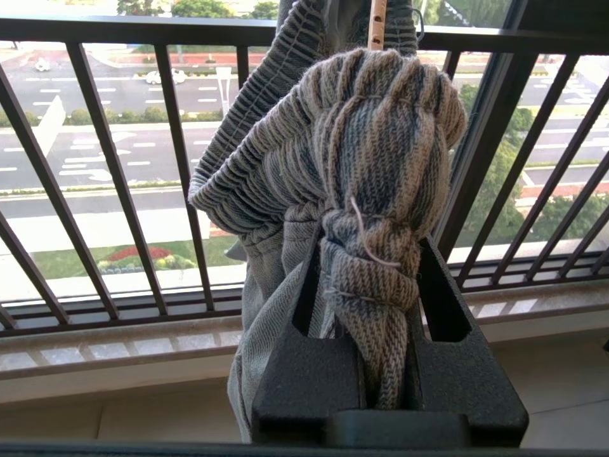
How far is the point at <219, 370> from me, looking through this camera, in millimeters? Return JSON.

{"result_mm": 1464}

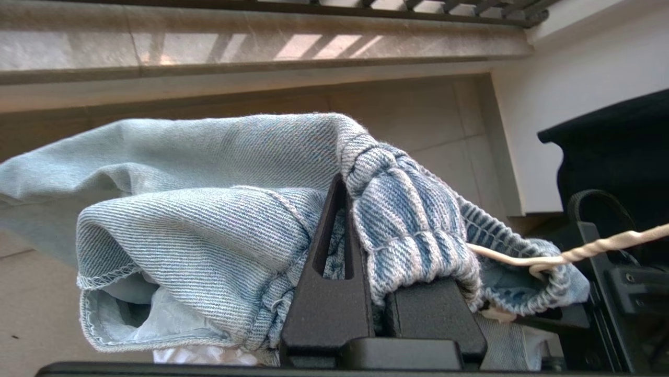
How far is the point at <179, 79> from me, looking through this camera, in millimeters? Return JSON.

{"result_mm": 692}

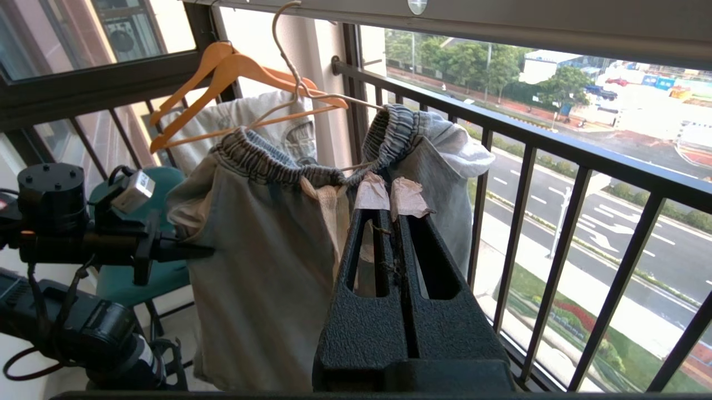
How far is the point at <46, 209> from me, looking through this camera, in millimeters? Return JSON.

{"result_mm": 409}

